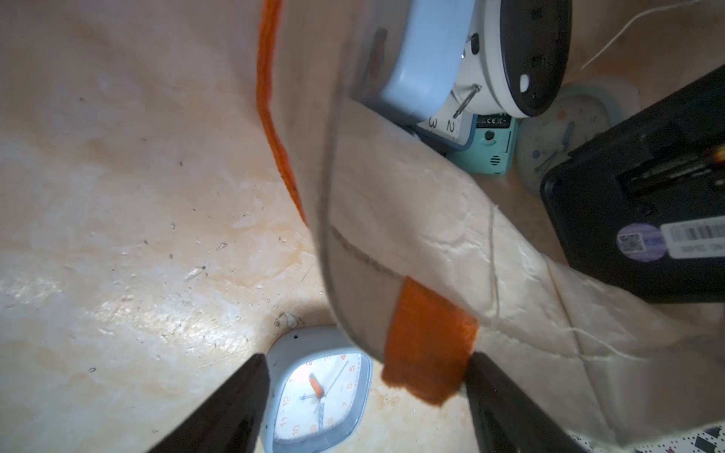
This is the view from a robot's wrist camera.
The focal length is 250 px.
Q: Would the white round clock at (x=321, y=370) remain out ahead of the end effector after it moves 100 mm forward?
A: nope
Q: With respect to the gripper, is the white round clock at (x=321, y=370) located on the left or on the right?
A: left
